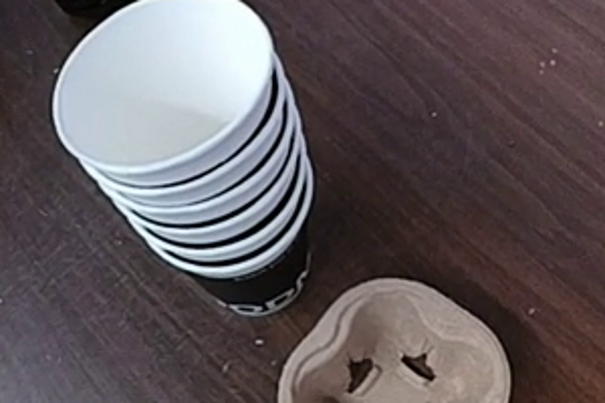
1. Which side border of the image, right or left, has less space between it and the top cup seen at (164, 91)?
left
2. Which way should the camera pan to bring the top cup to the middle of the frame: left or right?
left
